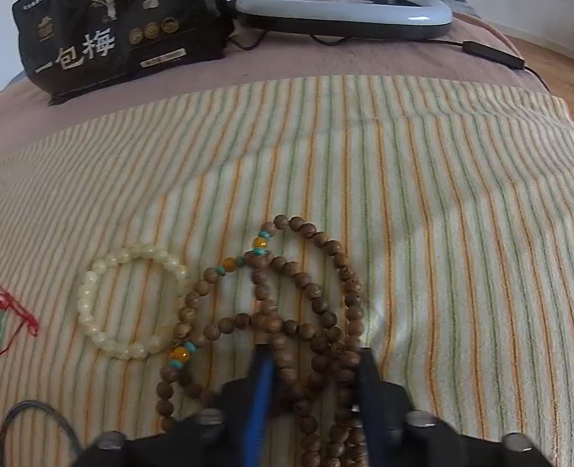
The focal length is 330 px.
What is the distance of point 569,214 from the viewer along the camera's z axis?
0.138m

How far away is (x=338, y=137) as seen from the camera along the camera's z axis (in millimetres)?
180

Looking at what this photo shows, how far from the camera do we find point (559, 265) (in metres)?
0.123

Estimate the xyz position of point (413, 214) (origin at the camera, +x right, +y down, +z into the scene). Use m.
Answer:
(0.058, -0.009, 0.147)

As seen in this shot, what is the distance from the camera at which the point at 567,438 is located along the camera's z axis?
0.262ft

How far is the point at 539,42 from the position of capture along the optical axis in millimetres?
1093

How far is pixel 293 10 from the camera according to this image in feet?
0.851

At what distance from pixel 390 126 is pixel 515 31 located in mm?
1675

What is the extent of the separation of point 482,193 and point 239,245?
4.92 inches

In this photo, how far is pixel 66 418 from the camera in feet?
0.357

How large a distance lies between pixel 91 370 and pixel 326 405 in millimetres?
104

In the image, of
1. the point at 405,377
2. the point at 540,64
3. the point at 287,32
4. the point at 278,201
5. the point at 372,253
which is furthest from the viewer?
the point at 540,64

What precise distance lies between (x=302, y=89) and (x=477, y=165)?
126mm

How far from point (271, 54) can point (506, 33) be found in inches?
63.10

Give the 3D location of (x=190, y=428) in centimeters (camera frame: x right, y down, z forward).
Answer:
(-2.4, 4.6, 6.8)

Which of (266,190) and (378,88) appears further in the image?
(378,88)

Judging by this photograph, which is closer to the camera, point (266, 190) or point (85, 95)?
point (266, 190)

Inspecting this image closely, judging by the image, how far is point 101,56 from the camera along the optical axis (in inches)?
10.44

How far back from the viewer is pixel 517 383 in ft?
0.325

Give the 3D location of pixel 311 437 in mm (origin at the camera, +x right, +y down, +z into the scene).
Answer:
(8, 70, 98)

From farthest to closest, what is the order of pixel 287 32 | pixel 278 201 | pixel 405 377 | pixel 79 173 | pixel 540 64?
1. pixel 540 64
2. pixel 287 32
3. pixel 79 173
4. pixel 278 201
5. pixel 405 377

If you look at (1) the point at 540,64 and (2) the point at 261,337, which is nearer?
(2) the point at 261,337

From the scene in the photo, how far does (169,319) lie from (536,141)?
24.3cm
